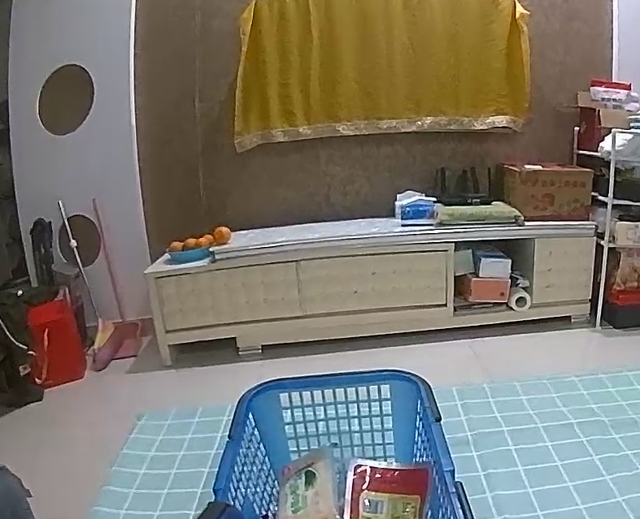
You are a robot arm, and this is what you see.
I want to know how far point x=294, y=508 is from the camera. ~0.392 m.
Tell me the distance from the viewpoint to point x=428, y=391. ~0.430 m.
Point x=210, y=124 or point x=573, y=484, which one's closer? Point x=573, y=484.
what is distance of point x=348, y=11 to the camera ~1.790 m.
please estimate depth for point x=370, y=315 ~1.799 m.
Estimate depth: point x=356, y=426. ~0.476 m.
